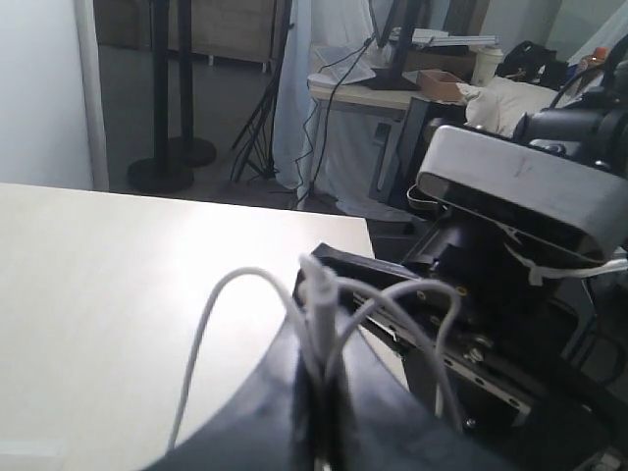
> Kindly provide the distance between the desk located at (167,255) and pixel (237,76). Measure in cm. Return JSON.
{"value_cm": 364}
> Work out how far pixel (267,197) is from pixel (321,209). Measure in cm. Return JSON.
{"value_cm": 27}
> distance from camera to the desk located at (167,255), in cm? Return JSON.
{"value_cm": 74}
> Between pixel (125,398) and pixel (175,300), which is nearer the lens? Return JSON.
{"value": "pixel (125,398)"}
